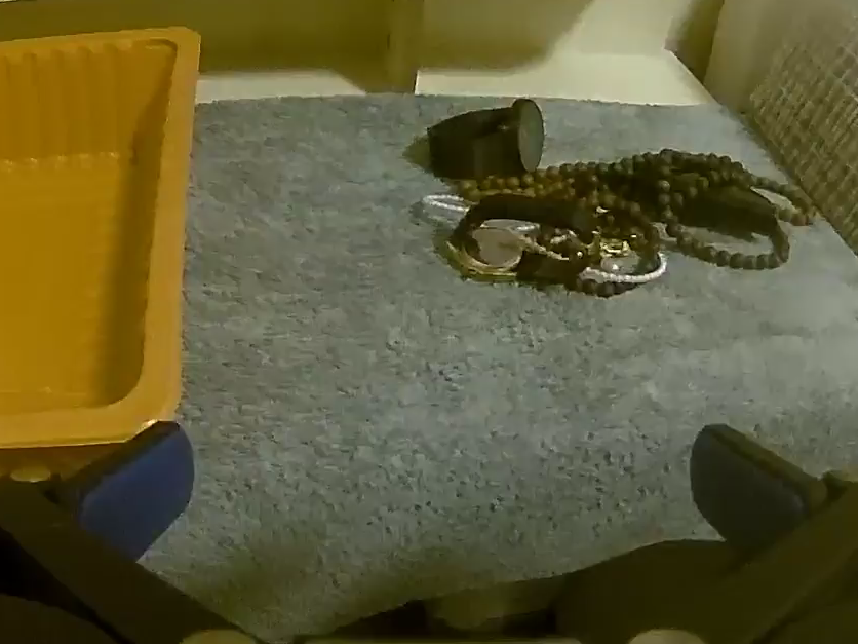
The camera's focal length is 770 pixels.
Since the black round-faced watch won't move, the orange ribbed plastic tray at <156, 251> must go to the right in the image to meet it.
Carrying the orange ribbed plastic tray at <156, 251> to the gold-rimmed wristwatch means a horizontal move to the right in the frame.
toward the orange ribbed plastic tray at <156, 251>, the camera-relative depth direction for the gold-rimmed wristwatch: closer
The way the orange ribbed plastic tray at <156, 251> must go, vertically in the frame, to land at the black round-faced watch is up.
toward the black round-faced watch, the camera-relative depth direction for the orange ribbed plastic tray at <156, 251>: farther
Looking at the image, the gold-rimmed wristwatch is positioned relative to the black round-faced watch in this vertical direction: down.
